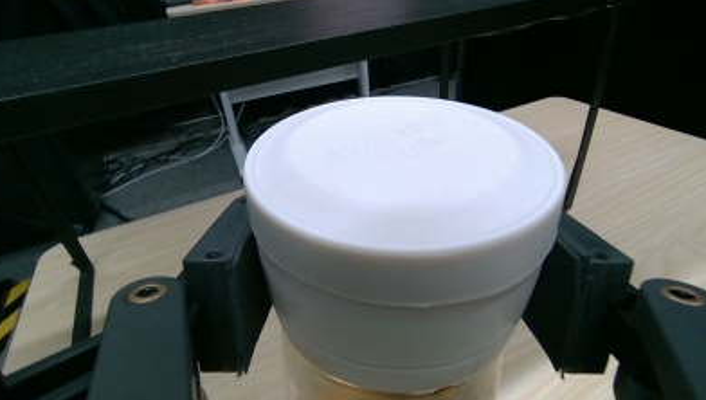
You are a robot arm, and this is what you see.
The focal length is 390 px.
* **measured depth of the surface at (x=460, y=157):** 7.4 cm
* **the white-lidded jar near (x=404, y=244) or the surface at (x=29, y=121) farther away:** The surface at (x=29, y=121)
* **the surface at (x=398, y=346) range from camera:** 6.6 cm
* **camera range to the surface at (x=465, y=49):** 155.3 cm
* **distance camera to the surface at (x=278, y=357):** 29.4 cm
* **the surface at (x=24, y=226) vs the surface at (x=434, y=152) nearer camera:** The surface at (x=434, y=152)
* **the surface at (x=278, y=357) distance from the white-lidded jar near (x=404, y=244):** 27.0 cm
